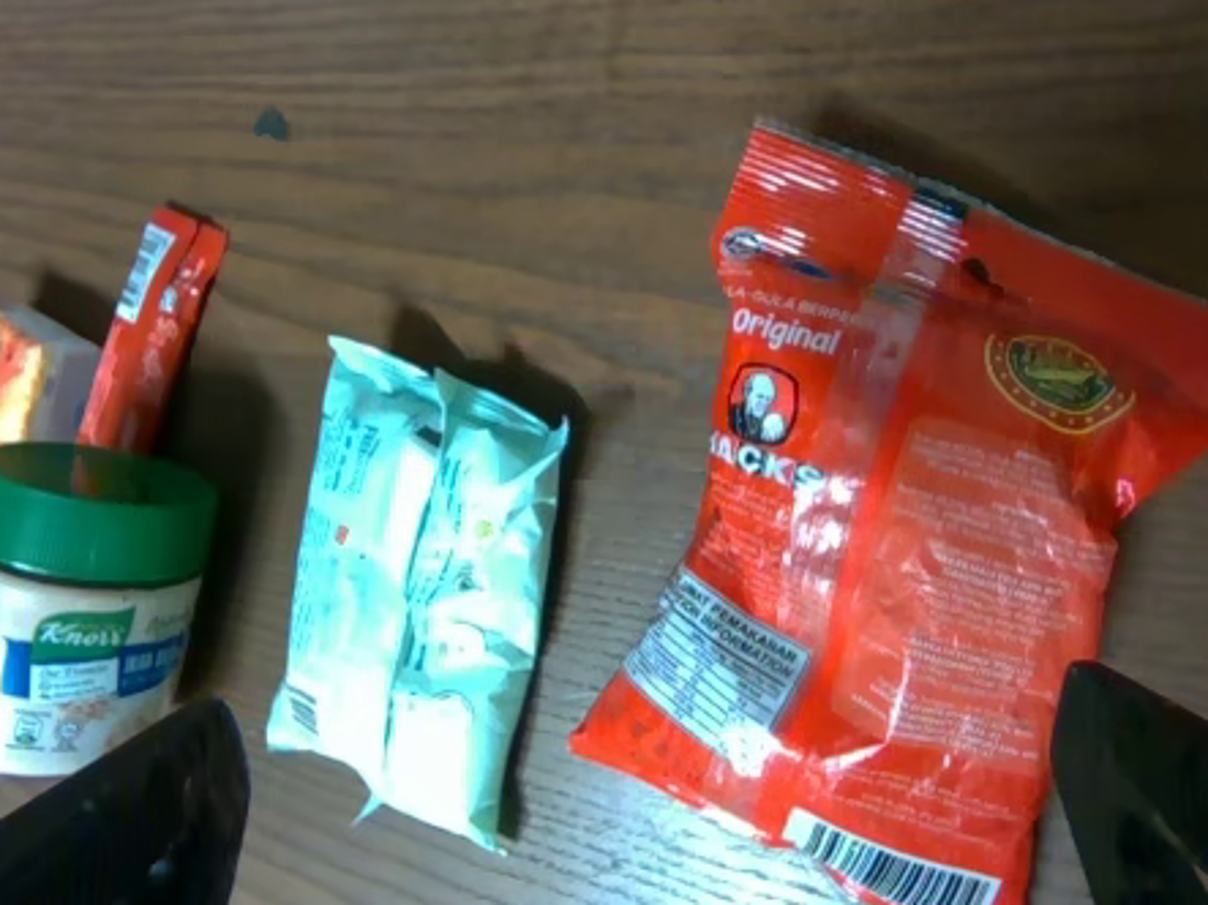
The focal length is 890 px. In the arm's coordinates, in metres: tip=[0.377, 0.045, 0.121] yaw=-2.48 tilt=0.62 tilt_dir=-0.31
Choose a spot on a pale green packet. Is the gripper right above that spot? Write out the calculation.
Pale green packet: pixel (421, 590)
Going straight down, the gripper lands at: (801, 633)
Error right in the image: about -0.104 m
Error up in the image: about 0.002 m
Image right, in the arm's axes = (cos(yaw), sin(yaw)) = (cos(-2.48), sin(-2.48)) = (-0.789, -0.614)
Image up, in the arm's axes = (-sin(yaw), cos(yaw)) = (0.614, -0.789)
Move = error right * image right + error up * image up = -0.104 * (-0.789, -0.614) + 0.002 * (0.614, -0.789) = (0.083, 0.062) m
Target = tip + move = (0.377, 0.045) + (0.083, 0.062) = (0.460, 0.107) m
Distance to move = sqrt(0.083^2 + 0.062^2) = 0.104 m
Lined up (within 0.02 m)? 0.104 >= 0.02, so no
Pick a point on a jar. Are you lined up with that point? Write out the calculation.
Jar: pixel (69, 592)
Going straight down, the gripper lands at: (801, 633)
Error right in the image: about -0.195 m
Error up in the image: about 0.000 m
Image right, in the arm's axes = (cos(yaw), sin(yaw)) = (cos(-2.48), sin(-2.48)) = (-0.789, -0.614)
Image up, in the arm's axes = (-sin(yaw), cos(yaw)) = (0.614, -0.789)
Move = error right * image right + error up * image up = -0.195 * (-0.789, -0.614) + 0.000 * (0.614, -0.789) = (0.154, 0.120) m
Target = tip + move = (0.377, 0.045) + (0.154, 0.120) = (0.531, 0.165) m
Distance to move = sqrt(0.154^2 + 0.120^2) = 0.195 m
Lined up (within 0.02 m)? 0.195 >= 0.02, so no
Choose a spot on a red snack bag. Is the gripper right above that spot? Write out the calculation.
Red snack bag: pixel (977, 385)
Going straight down, the gripper lands at: (801, 633)
Error right in the image: about 0.035 m
Error up in the image: about 0.050 m
Image right, in the arm's axes = (cos(yaw), sin(yaw)) = (cos(-2.48), sin(-2.48)) = (-0.789, -0.614)
Image up, in the arm's axes = (-sin(yaw), cos(yaw)) = (0.614, -0.789)
Move = error right * image right + error up * image up = 0.035 * (-0.789, -0.614) + 0.050 * (0.614, -0.789) = (0.003, -0.061) m
Target = tip + move = (0.377, 0.045) + (0.003, -0.061) = (0.380, -0.016) m
Distance to move = sqrt(0.003^2 + (-0.061)^2) = 0.061 m
Lined up (within 0.02 m)? 0.061 >= 0.02, so no
